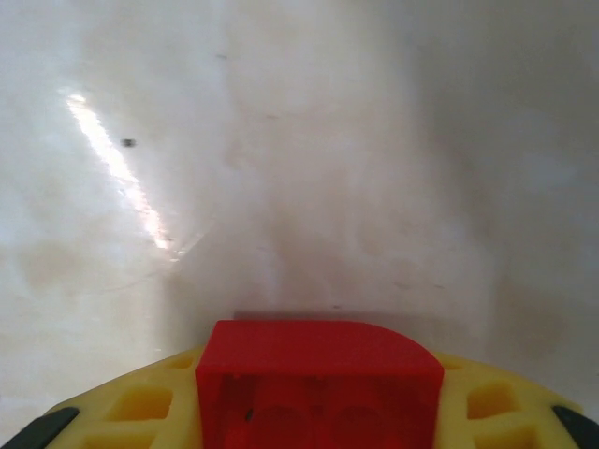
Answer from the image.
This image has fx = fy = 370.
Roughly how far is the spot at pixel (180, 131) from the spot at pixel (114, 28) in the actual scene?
About 2.4 centimeters

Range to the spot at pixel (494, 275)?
About 9.2 centimeters

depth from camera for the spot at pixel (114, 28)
About 7.7 centimeters

